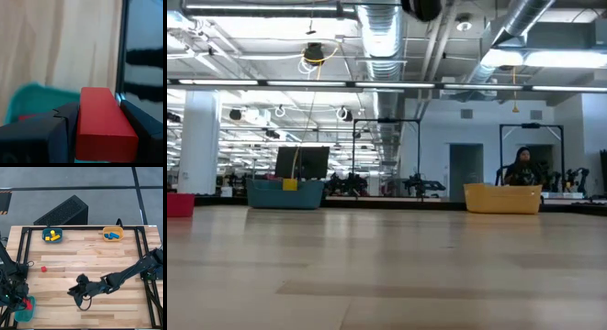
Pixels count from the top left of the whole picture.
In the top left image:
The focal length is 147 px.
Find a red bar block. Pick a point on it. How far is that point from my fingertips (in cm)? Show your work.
Where the fingertips would meet: at (98, 108), depth ~ 11.0 cm
Red bar block: at (102, 122), depth ~ 7.8 cm
Ahead = object depth - fingertip depth = 7.8 - 11.0 = -3.2 cm
Right of the fingertips ~ 0.0 cm
Down from the fingertips ~ 0.2 cm
Distance = sqrt(ahead**2 + right**2 + down**2) = sqrt((-3.2)**2 + 0.0**2 + 0.2**2) = 3.2 cm
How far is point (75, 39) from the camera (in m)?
0.267
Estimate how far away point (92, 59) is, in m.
0.285
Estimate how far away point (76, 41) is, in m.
0.268
